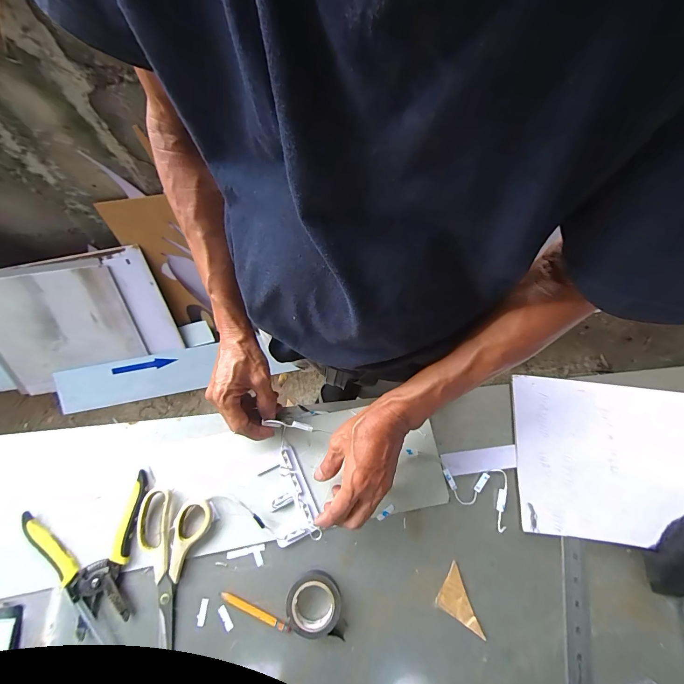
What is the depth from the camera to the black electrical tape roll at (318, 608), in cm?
39.2
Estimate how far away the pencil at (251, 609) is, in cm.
39.3
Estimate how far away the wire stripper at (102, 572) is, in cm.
40.4
